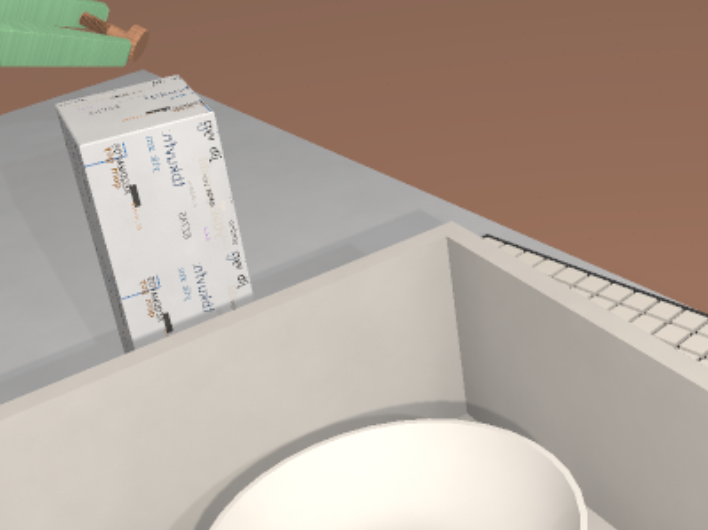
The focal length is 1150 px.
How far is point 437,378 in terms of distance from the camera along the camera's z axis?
0.645 metres

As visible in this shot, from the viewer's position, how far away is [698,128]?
2844mm

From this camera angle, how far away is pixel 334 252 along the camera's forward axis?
874 millimetres

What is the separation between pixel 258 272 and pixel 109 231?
0.863 feet

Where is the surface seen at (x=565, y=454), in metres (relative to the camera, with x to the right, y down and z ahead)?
(0.108, 0.097, 0.583)

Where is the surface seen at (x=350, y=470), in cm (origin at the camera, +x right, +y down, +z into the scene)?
(-0.1, 9.8, 55.5)

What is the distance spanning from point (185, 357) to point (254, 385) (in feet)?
0.142

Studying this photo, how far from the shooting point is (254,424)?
59.1 cm

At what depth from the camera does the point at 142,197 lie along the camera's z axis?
60.7 centimetres

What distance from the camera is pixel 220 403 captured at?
1.891 ft

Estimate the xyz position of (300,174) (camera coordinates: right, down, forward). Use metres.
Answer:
(-0.046, -0.079, 1.009)

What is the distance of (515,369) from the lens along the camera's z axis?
1.959ft

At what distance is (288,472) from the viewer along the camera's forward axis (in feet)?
1.797

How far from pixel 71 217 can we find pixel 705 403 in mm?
660

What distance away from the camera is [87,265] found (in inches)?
35.96
